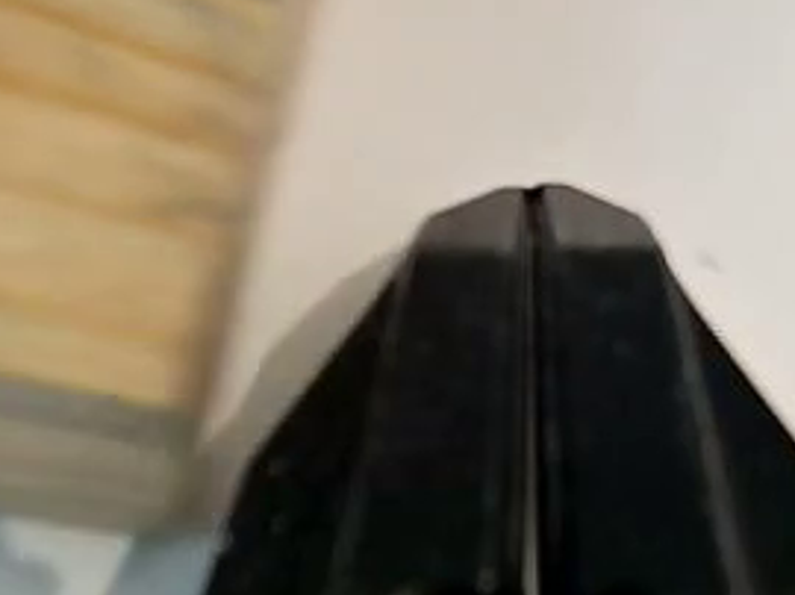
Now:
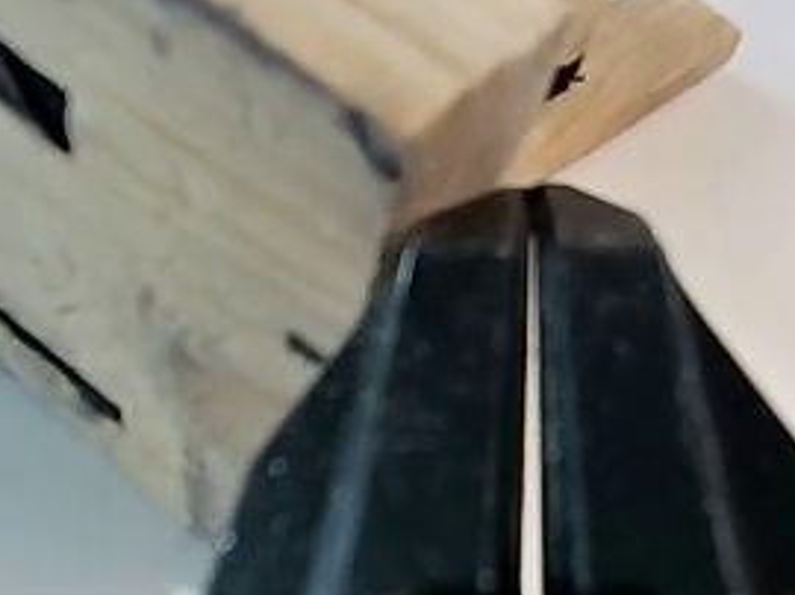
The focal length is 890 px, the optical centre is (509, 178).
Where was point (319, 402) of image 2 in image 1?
on the gripper
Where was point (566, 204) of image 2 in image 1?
on the gripper
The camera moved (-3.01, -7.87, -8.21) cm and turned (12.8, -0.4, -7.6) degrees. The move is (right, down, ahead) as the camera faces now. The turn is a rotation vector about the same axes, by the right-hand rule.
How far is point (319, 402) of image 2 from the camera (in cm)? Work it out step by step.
Same point in image 1: it moves with the camera, so can't triangulate
Depth ≈ 6.7 cm
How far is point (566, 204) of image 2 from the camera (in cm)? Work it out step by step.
Same point in image 1: it moves with the camera, so can't triangulate
Depth ≈ 8.8 cm
